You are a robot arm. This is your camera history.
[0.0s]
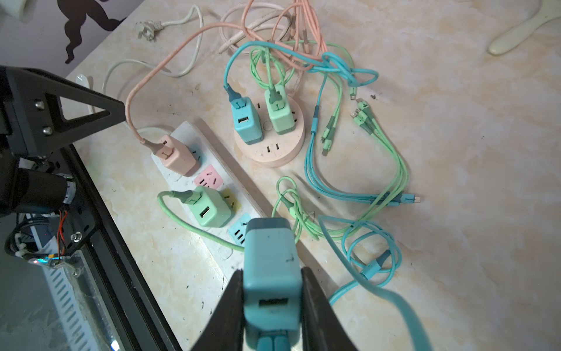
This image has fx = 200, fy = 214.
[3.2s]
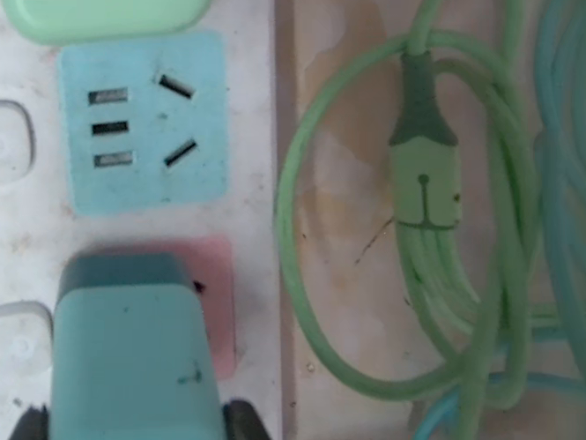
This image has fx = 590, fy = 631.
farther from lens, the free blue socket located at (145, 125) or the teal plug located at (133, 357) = the free blue socket
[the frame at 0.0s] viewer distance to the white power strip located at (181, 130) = 302 mm
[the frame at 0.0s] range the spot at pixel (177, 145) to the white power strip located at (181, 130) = 64 mm
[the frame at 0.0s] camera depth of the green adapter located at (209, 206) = 210 mm
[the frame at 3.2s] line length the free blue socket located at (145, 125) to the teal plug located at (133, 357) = 46 mm
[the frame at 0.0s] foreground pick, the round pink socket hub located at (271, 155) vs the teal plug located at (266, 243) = the teal plug
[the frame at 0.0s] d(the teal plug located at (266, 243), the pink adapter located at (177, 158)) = 188 mm
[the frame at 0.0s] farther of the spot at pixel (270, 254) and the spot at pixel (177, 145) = the spot at pixel (177, 145)
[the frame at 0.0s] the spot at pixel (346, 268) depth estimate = 238 mm
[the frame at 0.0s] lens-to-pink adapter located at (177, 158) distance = 239 mm
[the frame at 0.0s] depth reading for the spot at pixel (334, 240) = 248 mm
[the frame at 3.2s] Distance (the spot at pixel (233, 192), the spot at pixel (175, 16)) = 67 mm
